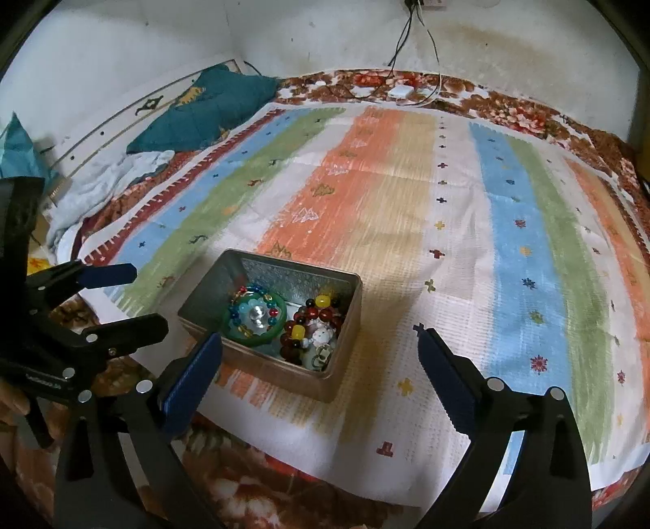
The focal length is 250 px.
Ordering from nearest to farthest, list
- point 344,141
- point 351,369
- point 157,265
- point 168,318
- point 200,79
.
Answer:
point 351,369 → point 168,318 → point 157,265 → point 344,141 → point 200,79

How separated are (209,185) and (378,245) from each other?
15.02 inches

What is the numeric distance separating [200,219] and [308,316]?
11.25 inches

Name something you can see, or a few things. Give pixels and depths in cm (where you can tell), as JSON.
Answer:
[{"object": "floral blanket", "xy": [264, 488]}, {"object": "green bangle", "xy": [226, 324]}, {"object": "open metal tin", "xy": [284, 378], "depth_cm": 17.5}, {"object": "striped cloth", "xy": [508, 244], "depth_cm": 28.0}, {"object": "white plug", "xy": [400, 92], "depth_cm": 73.5}, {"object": "multicoloured bead bracelet", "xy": [243, 313]}]

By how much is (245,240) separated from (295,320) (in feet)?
0.522

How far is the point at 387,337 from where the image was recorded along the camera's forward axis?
22.4 cm

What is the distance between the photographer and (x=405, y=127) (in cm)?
54.7

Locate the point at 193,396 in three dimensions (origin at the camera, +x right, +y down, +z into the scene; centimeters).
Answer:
(-4.9, 4.8, 7.4)

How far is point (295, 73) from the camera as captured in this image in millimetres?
970

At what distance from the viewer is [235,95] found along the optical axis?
74.5 cm

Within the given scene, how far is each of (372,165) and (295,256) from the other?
253 mm

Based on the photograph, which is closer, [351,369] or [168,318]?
[351,369]

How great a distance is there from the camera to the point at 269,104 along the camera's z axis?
80.5 centimetres

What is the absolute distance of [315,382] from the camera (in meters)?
0.155

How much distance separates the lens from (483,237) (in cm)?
29.0

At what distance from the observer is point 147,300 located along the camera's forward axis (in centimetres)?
28.7

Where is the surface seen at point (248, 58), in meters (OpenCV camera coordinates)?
(-0.410, -1.120, 0.950)

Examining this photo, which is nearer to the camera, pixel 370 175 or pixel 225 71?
pixel 370 175
